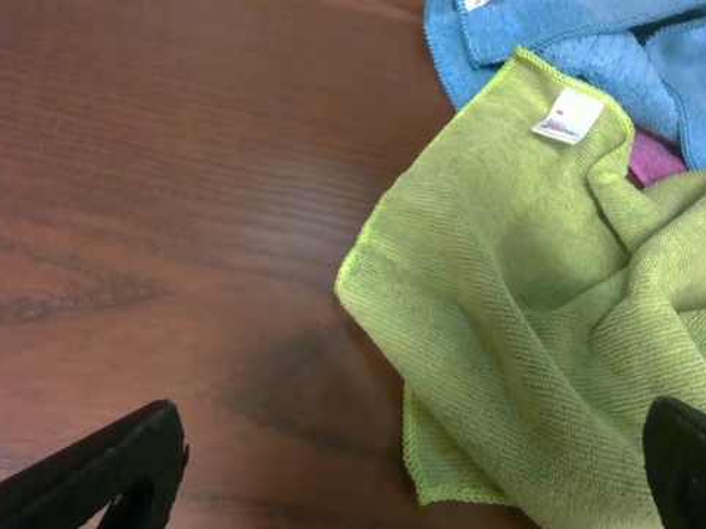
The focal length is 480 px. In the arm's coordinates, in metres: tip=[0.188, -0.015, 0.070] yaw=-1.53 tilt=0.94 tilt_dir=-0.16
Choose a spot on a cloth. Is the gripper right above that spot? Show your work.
Cloth: at (559, 294)
Where the gripper would land: (344, 470)
Gap right in the picture: about 0.090 m
Gap up in the picture: about 0.073 m
Picture right, in the arm's axes = (cos(yaw), sin(yaw)) = (cos(-1.53), sin(-1.53)) = (0.041, -0.999)
Picture up, in the arm's axes = (-sin(yaw), cos(yaw)) = (0.999, 0.041)
Move = gap right * picture right + gap up * picture up = 0.090 * (0.041, -0.999) + 0.073 * (0.999, 0.041) = (0.077, -0.087) m
Target = tip + move = (0.188, -0.015) + (0.077, -0.087) = (0.265, -0.102) m
Distance to move = sqrt(0.077^2 + (-0.087)^2) = 0.116 m
Lined up (within 0.02 m)? 0.116 >= 0.02, so no
